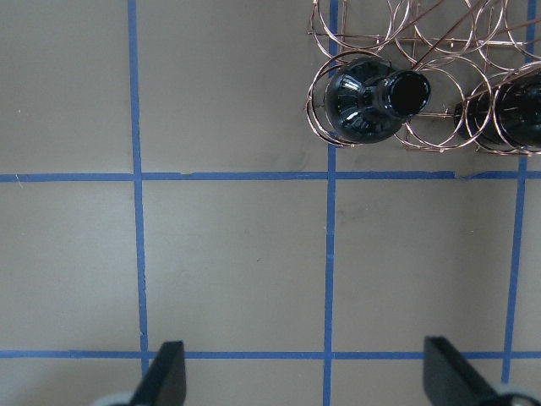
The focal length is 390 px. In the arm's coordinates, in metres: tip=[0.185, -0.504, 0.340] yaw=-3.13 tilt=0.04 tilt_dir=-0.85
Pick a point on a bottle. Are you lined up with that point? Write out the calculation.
Bottle: pixel (373, 97)
Going straight down, the gripper lands at: (288, 231)
Offset right in the picture ~ 0.058 m
Offset up in the picture ~ 0.125 m
Picture right, in the arm's axes = (cos(yaw), sin(yaw)) = (cos(-3.13), sin(-3.13)) = (-1.000, -0.012)
Picture up, in the arm's axes = (-sin(yaw), cos(yaw)) = (0.012, -1.000)
Move = offset right * picture right + offset up * picture up = 0.058 * (-1.000, -0.012) + 0.125 * (0.012, -1.000) = (-0.057, -0.126) m
Target = tip + move = (0.185, -0.504) + (-0.057, -0.126) = (0.128, -0.630) m
Distance to move = sqrt((-0.057)**2 + (-0.126)**2) = 0.138 m
Lined up (within 0.02 m)? 0.138 >= 0.02, so no
